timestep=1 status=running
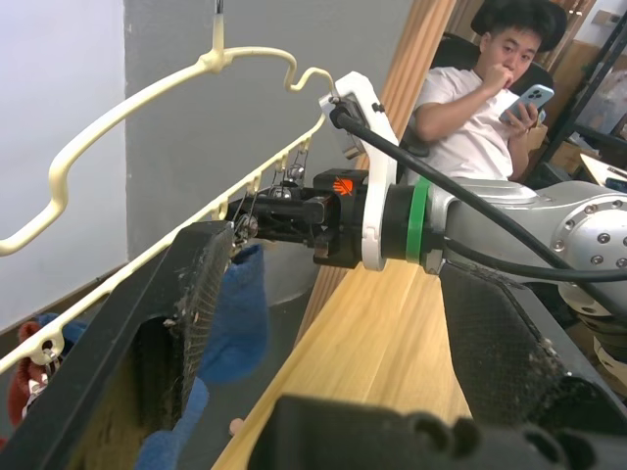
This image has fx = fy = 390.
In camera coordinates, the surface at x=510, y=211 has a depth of 21.9 centimetres.
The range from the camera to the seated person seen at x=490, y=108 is 107.1 centimetres.
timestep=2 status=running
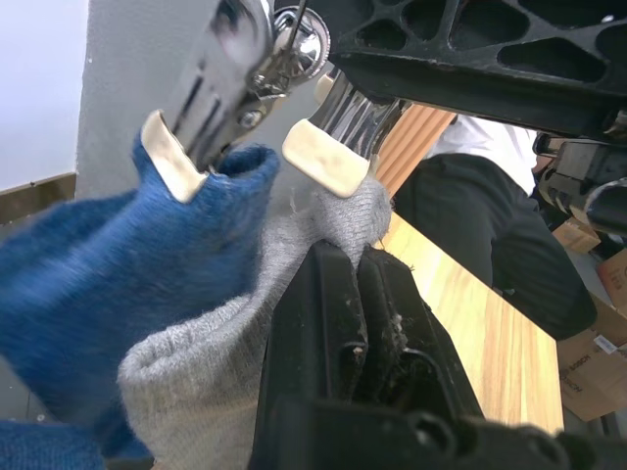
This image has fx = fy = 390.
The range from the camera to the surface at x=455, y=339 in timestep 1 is 9.5 centimetres.
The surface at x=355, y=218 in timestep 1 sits 24.1 centimetres from the camera.
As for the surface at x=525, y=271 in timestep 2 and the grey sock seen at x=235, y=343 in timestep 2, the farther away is the surface at x=525, y=271 in timestep 2.
